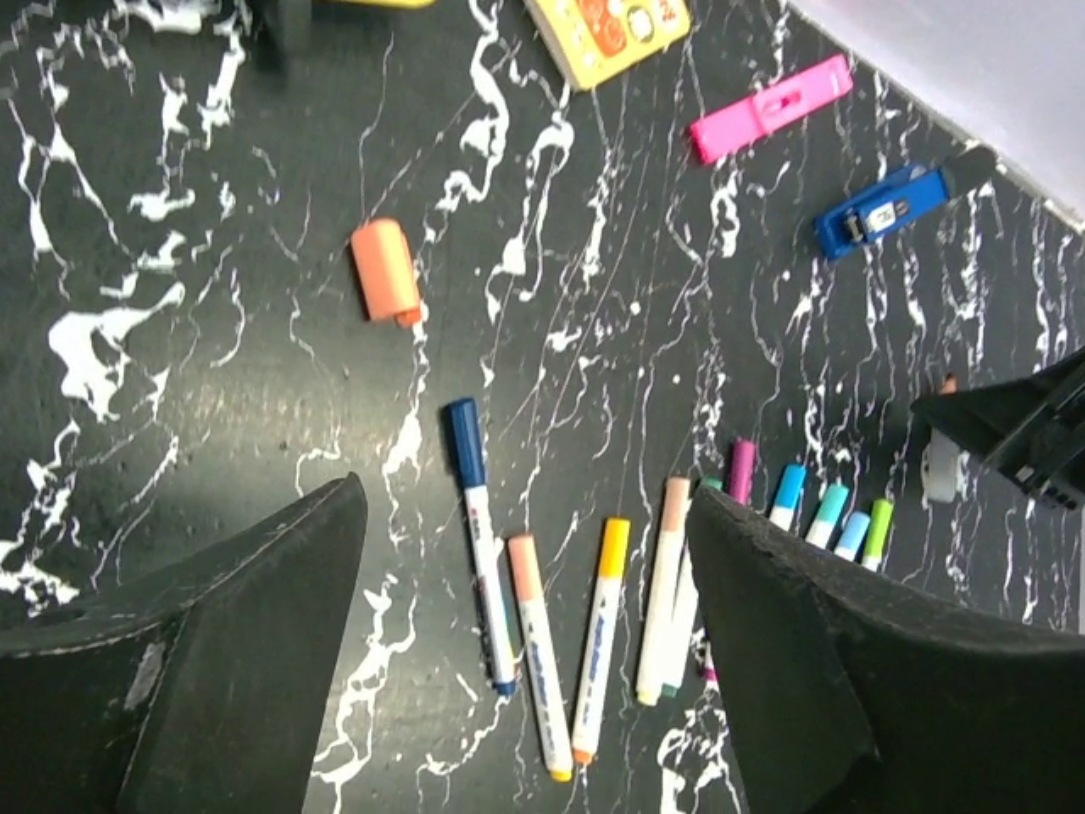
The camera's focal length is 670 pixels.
Q1. The stubby orange cap length?
A1. Approx. 0.043 metres

Q2. Can you tell whether the stubby orange cap is broader than 0.011 metres? Return a boolean.
A2. True

Q3. What's the range from the camera to the stubby orange cap?
A3. Approx. 0.279 metres

